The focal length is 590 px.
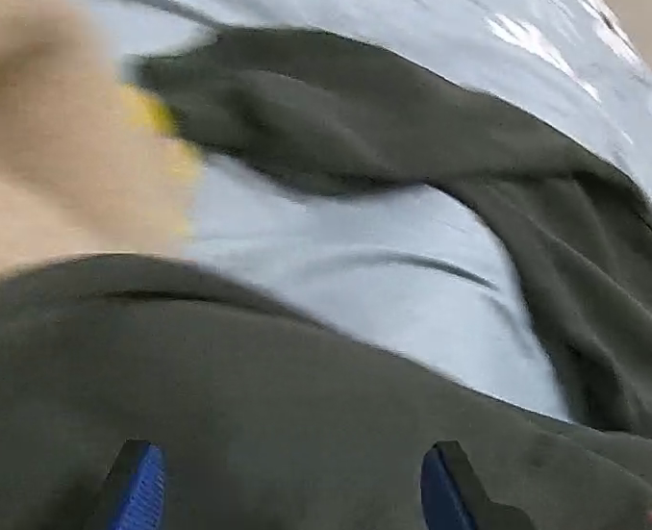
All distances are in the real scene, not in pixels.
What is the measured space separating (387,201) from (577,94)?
8.91 inches

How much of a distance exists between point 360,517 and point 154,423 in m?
0.072

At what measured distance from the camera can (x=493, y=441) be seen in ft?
0.757

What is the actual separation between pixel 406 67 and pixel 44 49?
0.246 m

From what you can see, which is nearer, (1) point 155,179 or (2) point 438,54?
(1) point 155,179

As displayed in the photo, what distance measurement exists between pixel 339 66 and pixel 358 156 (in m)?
0.078

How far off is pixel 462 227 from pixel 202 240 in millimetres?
150

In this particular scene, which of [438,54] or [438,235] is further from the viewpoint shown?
[438,54]

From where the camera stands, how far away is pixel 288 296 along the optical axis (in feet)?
0.997

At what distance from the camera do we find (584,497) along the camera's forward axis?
258 mm

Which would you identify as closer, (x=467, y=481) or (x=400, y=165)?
(x=467, y=481)

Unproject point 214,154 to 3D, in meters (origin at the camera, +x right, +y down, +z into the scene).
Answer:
(-0.063, -0.064, 0.332)

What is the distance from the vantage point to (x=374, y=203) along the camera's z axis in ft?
1.157

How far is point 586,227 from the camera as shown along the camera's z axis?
0.409m

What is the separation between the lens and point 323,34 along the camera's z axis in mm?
382

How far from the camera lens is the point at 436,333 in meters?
0.302

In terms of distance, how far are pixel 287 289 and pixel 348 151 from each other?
89 millimetres

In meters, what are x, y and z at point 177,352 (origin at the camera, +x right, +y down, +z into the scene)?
(-0.040, 0.023, 0.154)

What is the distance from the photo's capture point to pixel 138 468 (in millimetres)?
100

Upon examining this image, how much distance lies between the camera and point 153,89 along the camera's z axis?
12.72 inches

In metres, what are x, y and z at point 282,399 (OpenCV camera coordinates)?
(-0.012, 0.039, 0.168)

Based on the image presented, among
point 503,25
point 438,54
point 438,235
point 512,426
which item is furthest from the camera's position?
point 503,25

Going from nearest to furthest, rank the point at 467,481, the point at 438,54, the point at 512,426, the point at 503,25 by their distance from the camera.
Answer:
1. the point at 467,481
2. the point at 512,426
3. the point at 438,54
4. the point at 503,25
